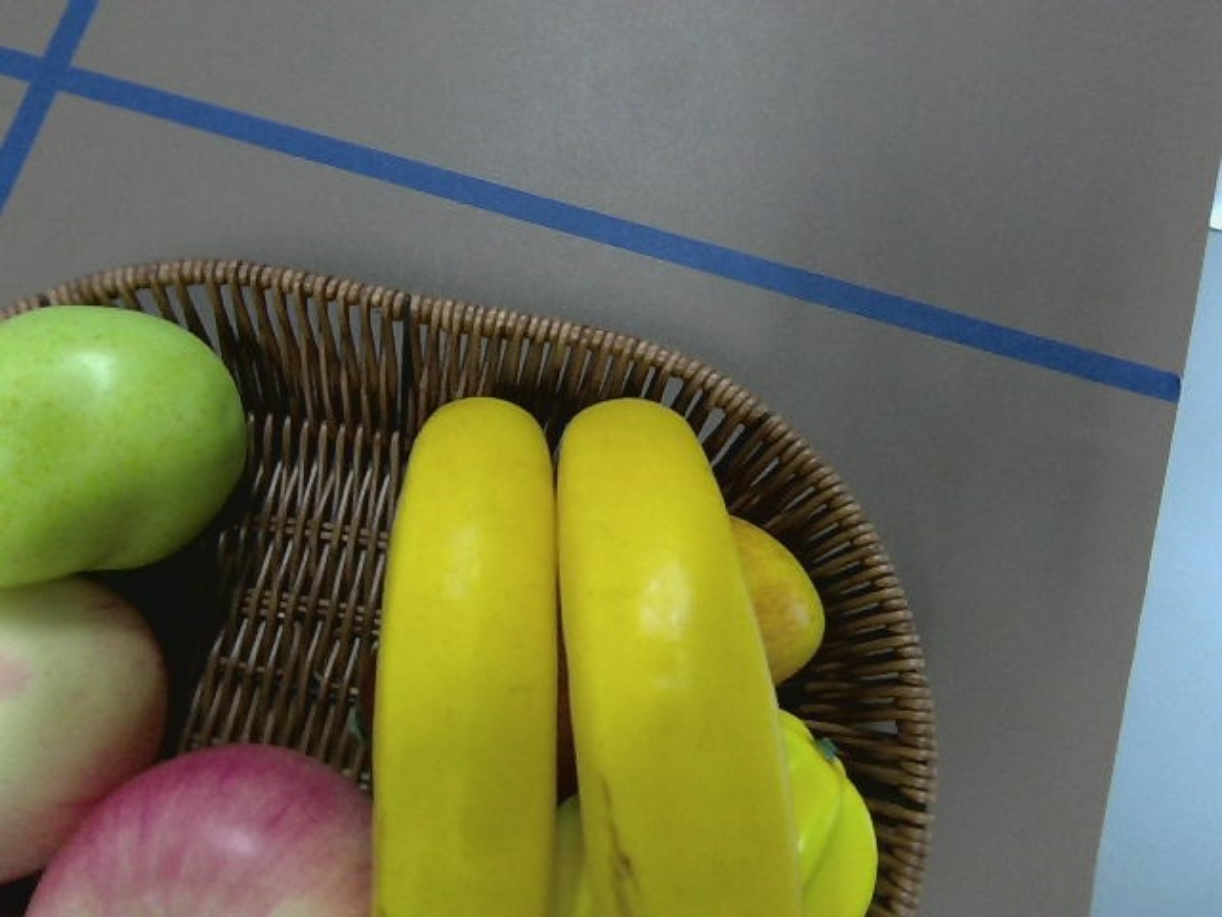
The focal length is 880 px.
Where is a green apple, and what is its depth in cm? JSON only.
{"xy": [121, 409], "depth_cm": 21.0}
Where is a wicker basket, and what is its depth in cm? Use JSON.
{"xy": [264, 610], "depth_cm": 27.1}
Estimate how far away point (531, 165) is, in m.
0.305
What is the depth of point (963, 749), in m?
0.276
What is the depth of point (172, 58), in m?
0.308
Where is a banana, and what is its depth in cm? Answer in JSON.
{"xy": [464, 711], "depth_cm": 16.9}
